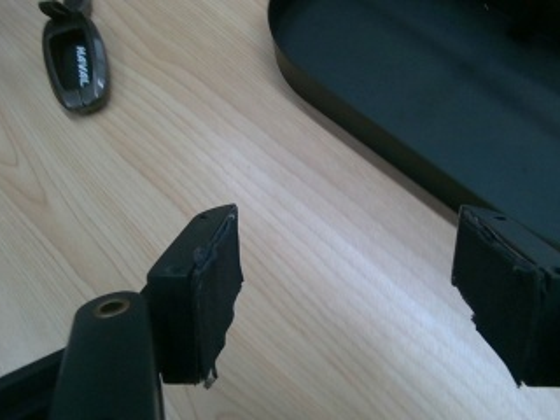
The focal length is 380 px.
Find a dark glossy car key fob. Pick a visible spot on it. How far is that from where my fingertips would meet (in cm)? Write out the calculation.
Where the fingertips would meet: pixel (344, 231), depth ≈ 11.2 cm
Dark glossy car key fob: pixel (76, 63), depth ≈ 26.7 cm
Ahead = object depth - fingertip depth = 26.7 - 11.2 = 15.5 cm
Right of the fingertips ≈ -17.8 cm
Down from the fingertips ≈ -11.0 cm
Total distance = √(ahead² + right² + down²) = √(15.5² + (-17.8)² + (-11.0)²) = 26.0 cm
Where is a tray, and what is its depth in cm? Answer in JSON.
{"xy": [517, 100], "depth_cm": 25.0}
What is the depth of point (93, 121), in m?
0.263
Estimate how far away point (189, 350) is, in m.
0.068
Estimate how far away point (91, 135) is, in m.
0.258
